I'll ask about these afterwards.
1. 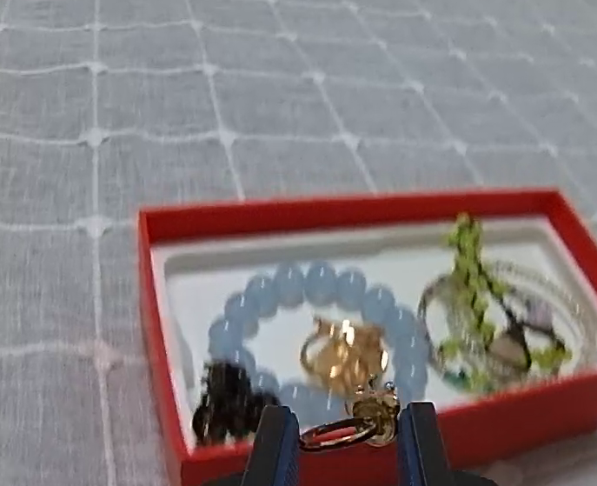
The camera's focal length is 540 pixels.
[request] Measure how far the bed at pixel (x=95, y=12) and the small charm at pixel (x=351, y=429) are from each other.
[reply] About 0.412 m
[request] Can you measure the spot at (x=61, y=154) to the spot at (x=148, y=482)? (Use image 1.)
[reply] About 0.186 m
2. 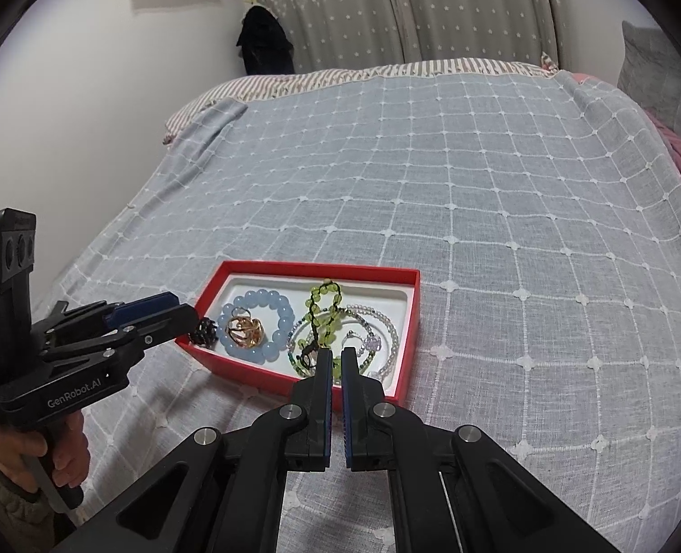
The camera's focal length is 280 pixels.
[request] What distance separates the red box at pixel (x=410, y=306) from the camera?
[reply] About 0.185 m
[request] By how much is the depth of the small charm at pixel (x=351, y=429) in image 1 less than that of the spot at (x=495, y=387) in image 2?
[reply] 0.037 m
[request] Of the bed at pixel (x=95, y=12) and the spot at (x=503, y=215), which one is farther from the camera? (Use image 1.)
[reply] The bed at pixel (x=95, y=12)
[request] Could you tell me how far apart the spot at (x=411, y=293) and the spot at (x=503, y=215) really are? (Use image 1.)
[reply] About 0.065 m
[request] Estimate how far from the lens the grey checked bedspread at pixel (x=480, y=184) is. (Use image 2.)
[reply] About 0.370 m
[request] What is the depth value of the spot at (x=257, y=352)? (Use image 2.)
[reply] About 0.191 m
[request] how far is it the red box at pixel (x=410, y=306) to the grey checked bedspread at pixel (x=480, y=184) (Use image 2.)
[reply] About 0.298 m
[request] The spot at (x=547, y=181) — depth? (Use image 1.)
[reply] About 0.381 m
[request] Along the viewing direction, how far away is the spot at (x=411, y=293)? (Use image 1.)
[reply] About 0.236 m
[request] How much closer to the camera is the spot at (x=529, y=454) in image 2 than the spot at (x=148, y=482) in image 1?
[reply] 0.082 m
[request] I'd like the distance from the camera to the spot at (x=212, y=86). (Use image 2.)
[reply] About 1.723 m
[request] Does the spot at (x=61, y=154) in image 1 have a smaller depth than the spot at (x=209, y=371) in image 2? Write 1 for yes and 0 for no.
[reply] 0
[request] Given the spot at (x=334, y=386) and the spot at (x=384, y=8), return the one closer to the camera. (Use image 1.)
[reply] The spot at (x=334, y=386)
